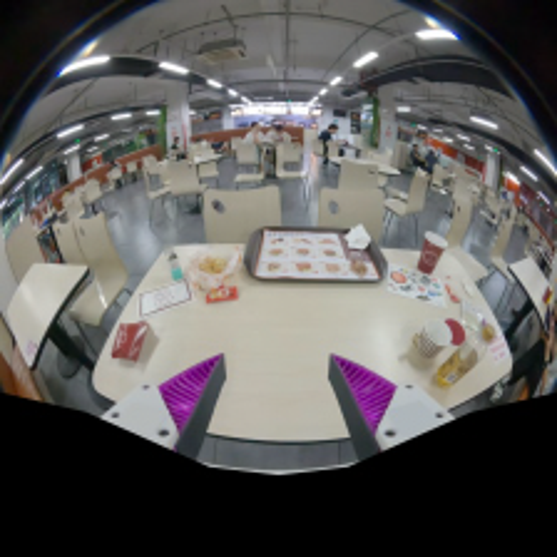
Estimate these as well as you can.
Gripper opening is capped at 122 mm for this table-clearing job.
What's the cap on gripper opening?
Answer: 122 mm
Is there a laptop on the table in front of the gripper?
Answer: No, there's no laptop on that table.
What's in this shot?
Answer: A gripper with purple ribbed fingers faces a pale table holding a serving tray, cups, food packaging and printed paper, in a large seating area full of pale chairs.
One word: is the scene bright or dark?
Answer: Bright
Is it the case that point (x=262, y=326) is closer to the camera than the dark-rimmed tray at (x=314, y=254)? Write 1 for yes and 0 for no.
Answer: 1
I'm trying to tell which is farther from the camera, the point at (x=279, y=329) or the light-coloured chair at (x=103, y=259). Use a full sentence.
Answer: Depth comparison of the point at (x=279, y=329) and the light-coloured chair at (x=103, y=259): the farther is the light-coloured chair.
